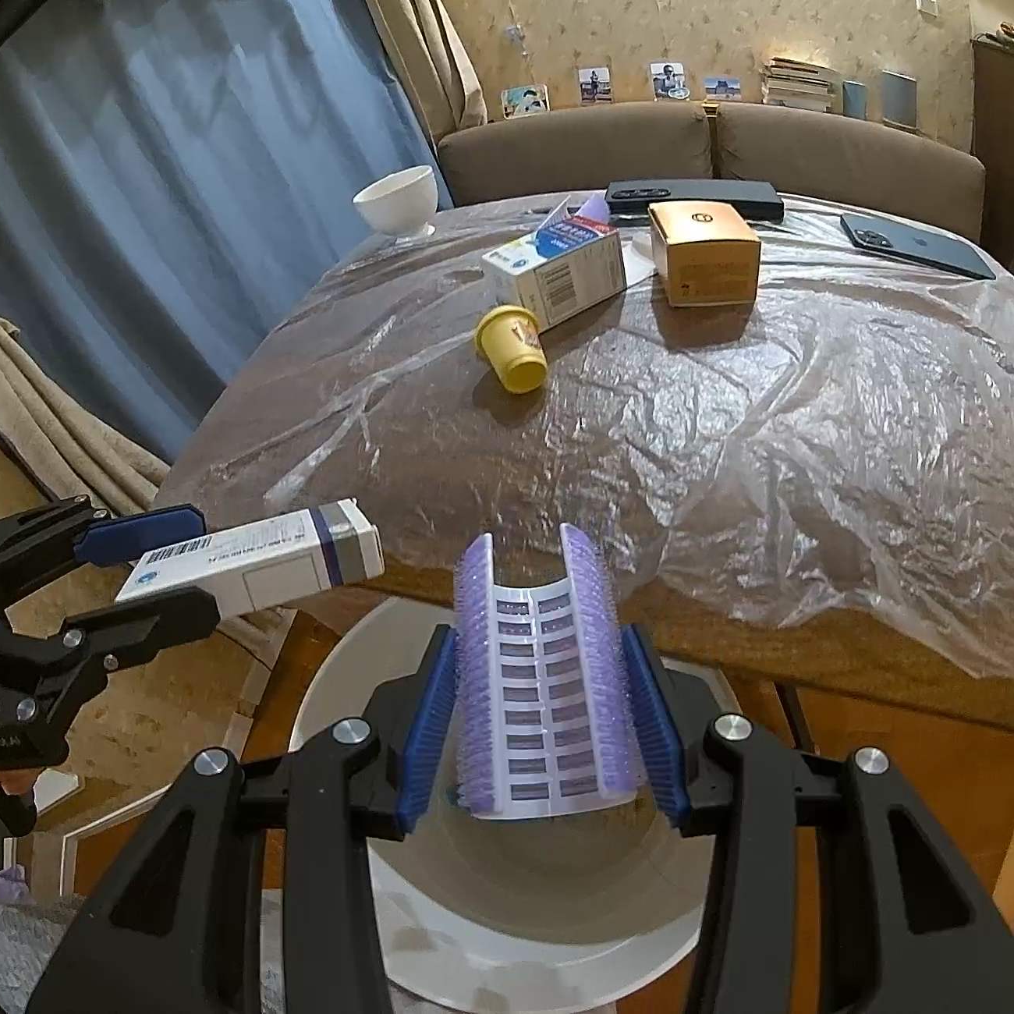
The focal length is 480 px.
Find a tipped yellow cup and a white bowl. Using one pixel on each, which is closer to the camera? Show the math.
Tipped yellow cup: pixel (515, 352), depth ≈ 23.9 cm
White bowl: pixel (398, 200), depth ≈ 37.4 cm
Compare the depths: 23.9 < 37.4
Answer: tipped yellow cup
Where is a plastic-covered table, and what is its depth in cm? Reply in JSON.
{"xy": [800, 469], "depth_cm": 19.1}
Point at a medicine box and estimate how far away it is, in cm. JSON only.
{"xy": [254, 566], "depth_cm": 11.6}
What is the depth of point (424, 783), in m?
0.072
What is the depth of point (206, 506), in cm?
28.2
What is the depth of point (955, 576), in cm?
14.7
